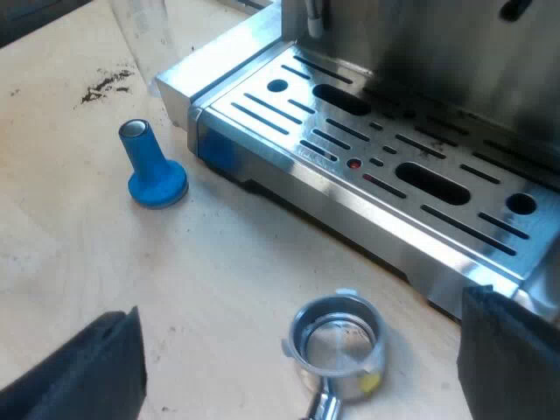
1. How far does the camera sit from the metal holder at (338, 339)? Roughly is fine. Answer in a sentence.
The metal holder at (338, 339) appears at a camera distance of 35 cm.
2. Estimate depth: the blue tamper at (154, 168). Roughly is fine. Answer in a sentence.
The distance between the lens and the blue tamper at (154, 168) is 44 cm.
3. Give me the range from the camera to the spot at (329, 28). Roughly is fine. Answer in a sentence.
From where the picture was taken, the spot at (329, 28) is about 46 cm away.
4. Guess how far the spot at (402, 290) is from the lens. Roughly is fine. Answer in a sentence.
The picture puts the spot at (402, 290) at a depth of 39 cm.
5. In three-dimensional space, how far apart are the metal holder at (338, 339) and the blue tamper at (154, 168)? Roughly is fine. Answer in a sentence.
Measured in 3D, the distance from the metal holder at (338, 339) to the blue tamper at (154, 168) is 21 cm.
